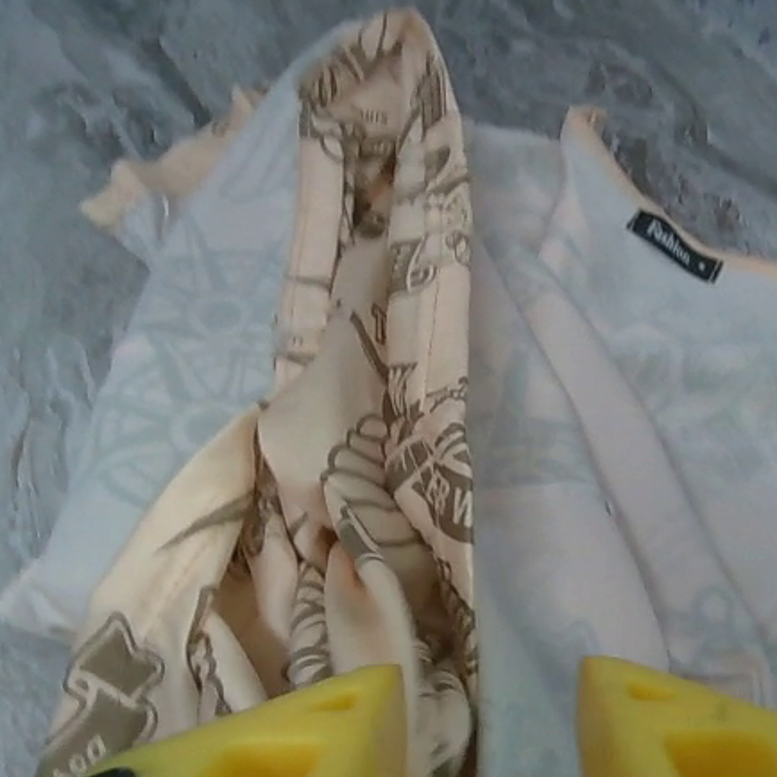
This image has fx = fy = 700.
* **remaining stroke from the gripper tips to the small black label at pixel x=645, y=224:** 0.29 meters
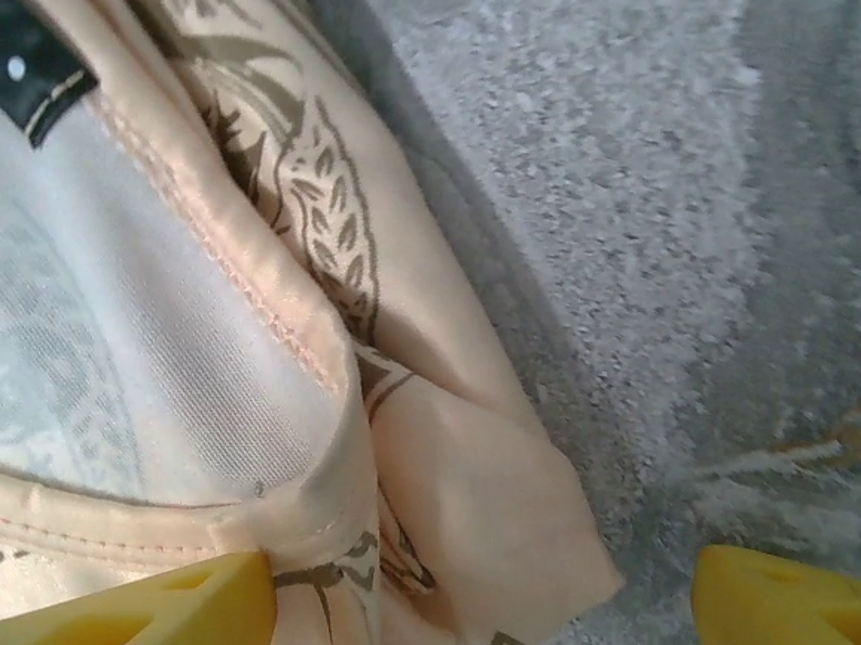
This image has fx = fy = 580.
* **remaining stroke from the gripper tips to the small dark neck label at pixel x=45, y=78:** 0.03 meters
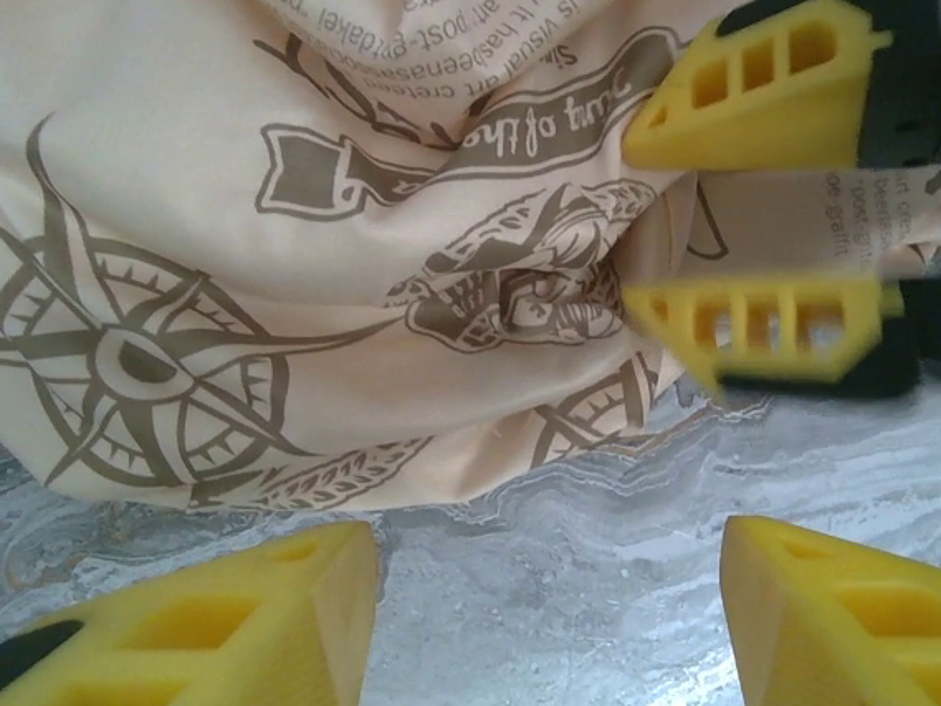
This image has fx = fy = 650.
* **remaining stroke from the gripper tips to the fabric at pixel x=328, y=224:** 0.06 meters
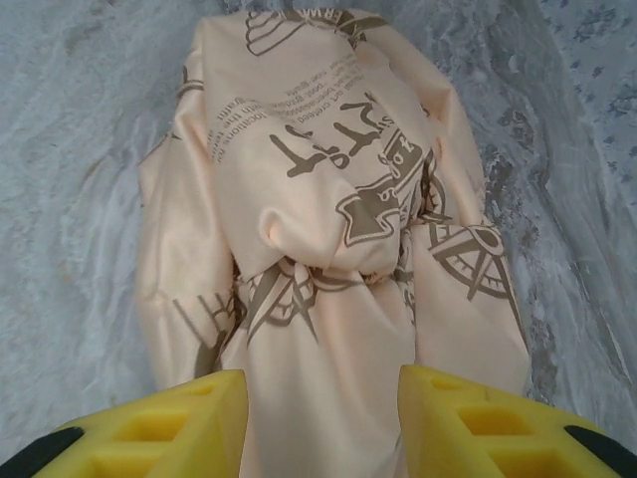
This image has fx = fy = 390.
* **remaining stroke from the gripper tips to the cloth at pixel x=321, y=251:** 0.07 meters
